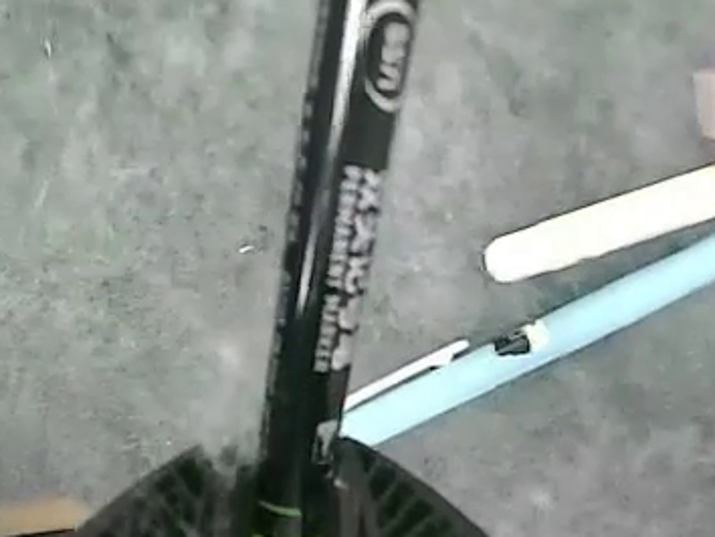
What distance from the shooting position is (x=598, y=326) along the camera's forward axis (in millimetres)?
227

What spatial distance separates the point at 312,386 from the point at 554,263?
126 mm

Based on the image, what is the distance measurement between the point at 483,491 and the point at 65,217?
127 millimetres

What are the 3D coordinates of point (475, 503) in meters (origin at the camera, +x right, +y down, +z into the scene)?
(0.032, 0.063, 0.241)

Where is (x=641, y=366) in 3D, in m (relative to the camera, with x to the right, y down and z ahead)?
(0.074, 0.026, 0.237)

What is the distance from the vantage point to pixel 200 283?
8.68 inches

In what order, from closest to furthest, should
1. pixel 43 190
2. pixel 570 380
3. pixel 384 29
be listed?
pixel 384 29
pixel 43 190
pixel 570 380

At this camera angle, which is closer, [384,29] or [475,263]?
[384,29]

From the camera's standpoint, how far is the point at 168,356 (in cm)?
22.4

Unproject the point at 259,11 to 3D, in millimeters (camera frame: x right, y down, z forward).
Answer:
(-22, -57, 206)

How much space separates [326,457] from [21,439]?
13.6 cm

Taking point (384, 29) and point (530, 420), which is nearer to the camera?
point (384, 29)

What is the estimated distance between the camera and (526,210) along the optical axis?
0.734 ft

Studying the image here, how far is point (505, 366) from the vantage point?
0.226m

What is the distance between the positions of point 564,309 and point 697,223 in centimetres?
3.9

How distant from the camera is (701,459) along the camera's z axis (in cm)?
24.5

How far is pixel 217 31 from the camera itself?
0.206m

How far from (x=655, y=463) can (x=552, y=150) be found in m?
0.091

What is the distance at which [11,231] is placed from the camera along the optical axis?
21.3 centimetres

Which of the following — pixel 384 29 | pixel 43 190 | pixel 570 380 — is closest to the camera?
pixel 384 29

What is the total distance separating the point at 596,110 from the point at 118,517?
15.7 centimetres

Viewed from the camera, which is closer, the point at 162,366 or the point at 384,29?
the point at 384,29

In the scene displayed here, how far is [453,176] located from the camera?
0.721ft
